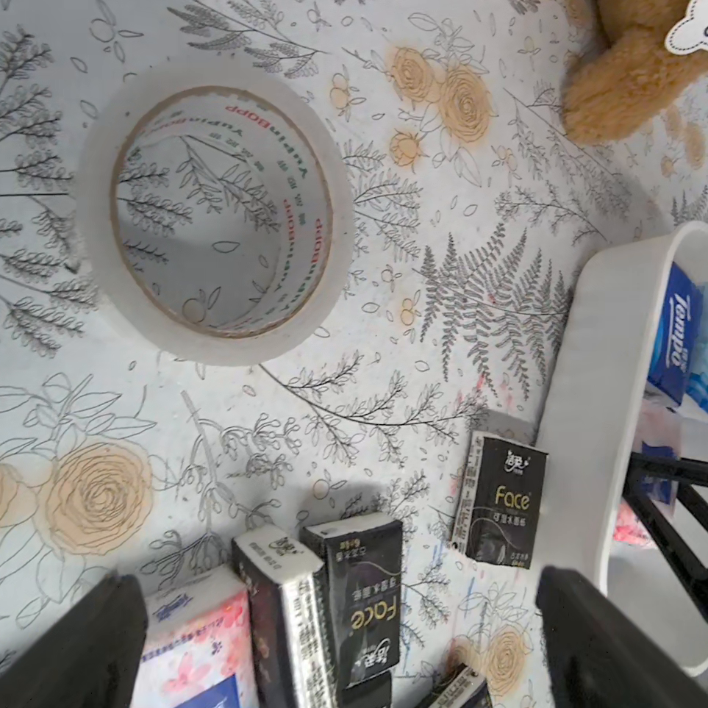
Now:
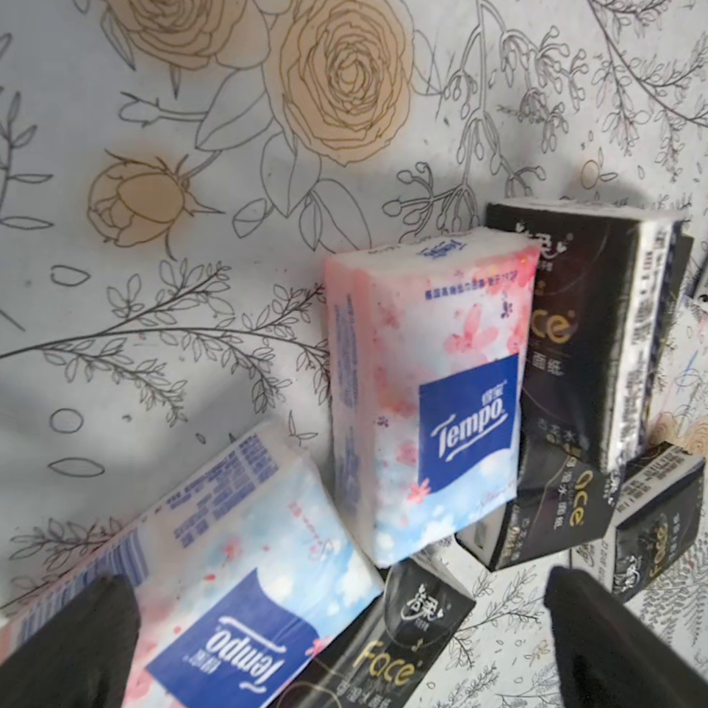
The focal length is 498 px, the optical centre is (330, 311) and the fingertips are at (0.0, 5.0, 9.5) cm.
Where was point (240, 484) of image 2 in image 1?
out of view
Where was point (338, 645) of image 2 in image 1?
out of view
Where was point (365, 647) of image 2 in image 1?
out of view
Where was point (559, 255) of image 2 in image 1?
[255, 595]
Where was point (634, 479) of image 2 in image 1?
out of view
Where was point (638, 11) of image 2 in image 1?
[333, 379]
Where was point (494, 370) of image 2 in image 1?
[212, 694]
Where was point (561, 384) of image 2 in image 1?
[273, 687]
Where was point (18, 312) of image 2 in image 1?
out of view
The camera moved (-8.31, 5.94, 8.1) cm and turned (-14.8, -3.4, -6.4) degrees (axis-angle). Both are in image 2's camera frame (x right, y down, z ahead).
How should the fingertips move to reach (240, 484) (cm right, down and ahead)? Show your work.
In image 1: out of view, so can't triangulate
Estimated depth ≈ 11.5 cm
Right of the camera ≈ -2.1 cm
Down from the camera ≈ 3.7 cm
From the fingertips = (right, down, depth) − fingertips = (-2.1, 3.7, 11.5) − (0.0, 5.0, 9.5) = (-2.1, -1.3, 2.0) cm
Would closing now pinch that exact spot? no
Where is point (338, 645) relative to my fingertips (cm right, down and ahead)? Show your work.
In image 1: out of view, so can't triangulate
Estimated depth ≈ 13.8 cm
Right of the camera ≈ 0.2 cm
Down from the camera ≈ 8.7 cm
From the fingertips = (right, down, depth) − fingertips = (0.2, 8.7, 13.8) − (0.0, 5.0, 9.5) = (0.2, 3.7, 4.3) cm
Would closing now pinch that exact spot? no
